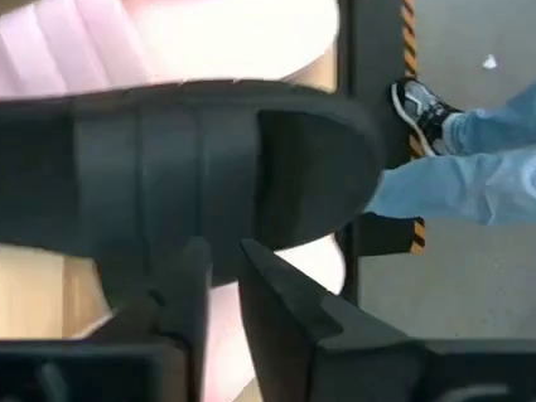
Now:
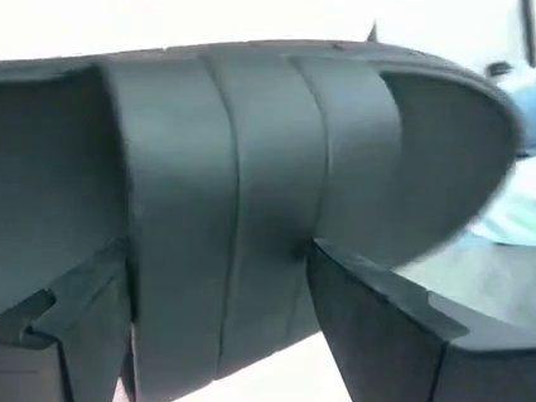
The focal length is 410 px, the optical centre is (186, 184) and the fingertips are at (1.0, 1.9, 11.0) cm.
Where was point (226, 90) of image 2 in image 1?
[140, 131]
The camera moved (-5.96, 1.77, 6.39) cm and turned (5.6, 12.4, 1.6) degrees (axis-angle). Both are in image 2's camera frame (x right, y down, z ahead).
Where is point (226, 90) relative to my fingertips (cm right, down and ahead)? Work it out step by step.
In image 1: (140, 131)
Lens distortion: small
Without the rotation = (140, 131) rotated by (-5.6, -12.4, -1.6) degrees = (46, 173)
Shift in x = 46 − 226 = -180 px
Pixels from centre = 46 − 186 = -140 px
Depth = (focal length × move right − pixels from centre × move ahead) ÷ shift = (410 × (-5.96) − (-140) × 6.39) ÷ (-180) = (-2443.6 − (-894.6)) ÷ (-180) = -1549 ÷ (-180) = 8.6 cm
Right of the camera = (x − centre x) × depth ÷ focal length = (226 − 186) × 8.6 ÷ 410 = 0.8 cm
Down from the camera = (y − centre y) × depth ÷ focal length = (90 − 184) × 8.6 ÷ 410 = -2.0 cm
Offset = (right, down, depth) − fingertips = (0.8, -2.0, 8.6) − (1.0, 1.9, 11.0) = (-0.2, -3.9, -2.4) cm
Would the fingertips close on that exact spot? no
